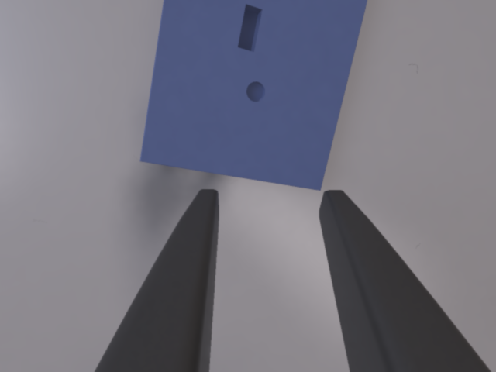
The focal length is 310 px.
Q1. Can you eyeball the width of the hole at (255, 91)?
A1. 11mm

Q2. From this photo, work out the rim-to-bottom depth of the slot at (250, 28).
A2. 8mm

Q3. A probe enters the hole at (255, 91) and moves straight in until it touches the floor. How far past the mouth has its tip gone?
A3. 4mm

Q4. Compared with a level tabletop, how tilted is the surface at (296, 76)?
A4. 0°

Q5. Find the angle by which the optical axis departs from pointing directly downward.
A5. 20°

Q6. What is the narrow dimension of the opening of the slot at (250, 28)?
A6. 9mm

